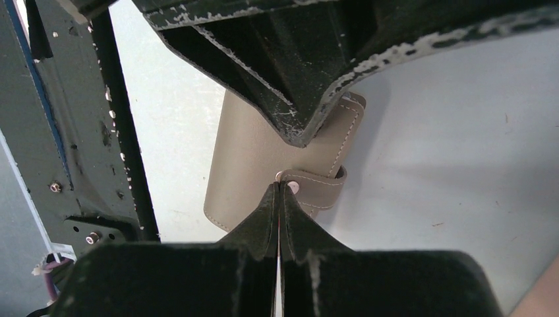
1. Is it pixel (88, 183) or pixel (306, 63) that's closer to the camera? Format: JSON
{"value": "pixel (306, 63)"}
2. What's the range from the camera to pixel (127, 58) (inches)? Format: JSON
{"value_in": 7.3}
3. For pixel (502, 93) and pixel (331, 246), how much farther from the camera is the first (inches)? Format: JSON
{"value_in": 2.4}
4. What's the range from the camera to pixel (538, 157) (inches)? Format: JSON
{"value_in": 5.6}
